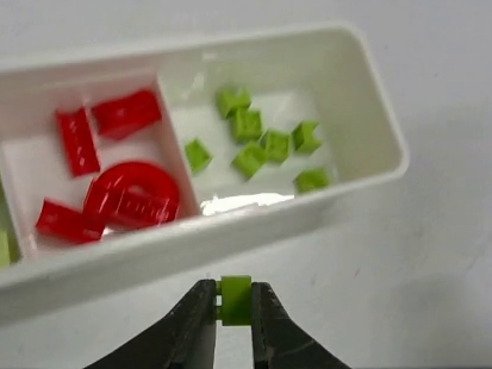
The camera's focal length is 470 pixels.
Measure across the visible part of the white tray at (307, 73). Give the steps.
Real size: about 11.9 cm
Opposite edges: (112, 52), (147, 275)
Size in the image = sqrt((147 - 112)^2 + (275 - 52)^2) = 226 px
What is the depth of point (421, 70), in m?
0.364
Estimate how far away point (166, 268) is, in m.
0.270
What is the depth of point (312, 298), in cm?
29.5
